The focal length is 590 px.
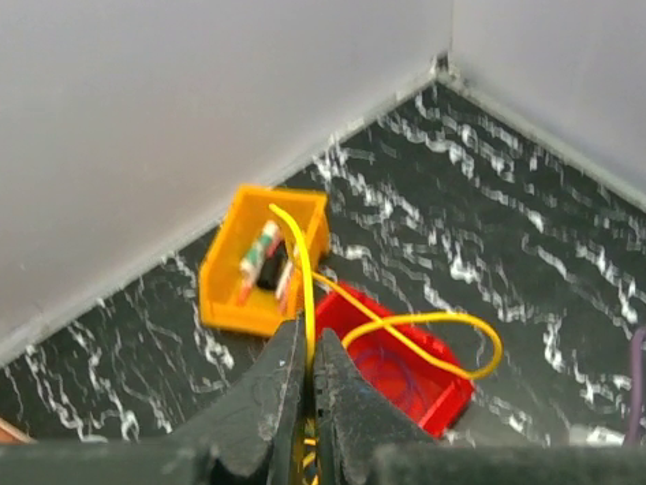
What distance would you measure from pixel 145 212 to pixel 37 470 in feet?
2.587

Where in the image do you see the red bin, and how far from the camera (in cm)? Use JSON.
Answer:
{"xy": [440, 392], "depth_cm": 64.9}

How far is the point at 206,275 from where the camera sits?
0.701 metres

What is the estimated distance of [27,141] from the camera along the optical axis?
633mm

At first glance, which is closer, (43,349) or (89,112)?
(89,112)

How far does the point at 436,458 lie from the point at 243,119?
793mm

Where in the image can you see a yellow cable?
[305, 262]

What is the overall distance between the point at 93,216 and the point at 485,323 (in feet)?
1.639

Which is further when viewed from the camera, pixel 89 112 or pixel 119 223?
pixel 119 223

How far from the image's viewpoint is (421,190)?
0.827 m

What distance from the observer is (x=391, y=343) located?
683mm

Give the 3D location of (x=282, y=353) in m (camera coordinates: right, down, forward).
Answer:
(-0.008, 0.021, 0.112)

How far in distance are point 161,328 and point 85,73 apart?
0.319 metres

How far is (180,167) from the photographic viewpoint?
2.562 feet

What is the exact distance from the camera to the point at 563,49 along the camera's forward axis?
788 mm

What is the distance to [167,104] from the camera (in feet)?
2.337

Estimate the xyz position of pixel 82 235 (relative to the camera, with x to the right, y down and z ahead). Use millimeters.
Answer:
(-307, -9, 749)

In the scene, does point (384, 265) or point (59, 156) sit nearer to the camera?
point (59, 156)

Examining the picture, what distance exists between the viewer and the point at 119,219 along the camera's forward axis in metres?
0.768
